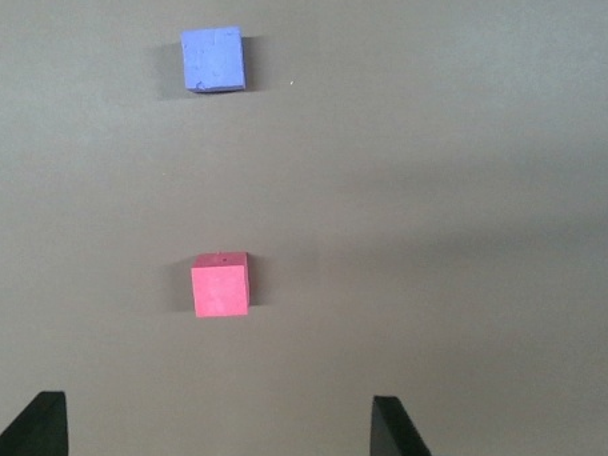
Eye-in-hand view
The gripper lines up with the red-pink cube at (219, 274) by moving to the left.
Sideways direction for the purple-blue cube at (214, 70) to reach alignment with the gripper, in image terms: right.
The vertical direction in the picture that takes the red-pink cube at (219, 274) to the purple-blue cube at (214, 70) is up.
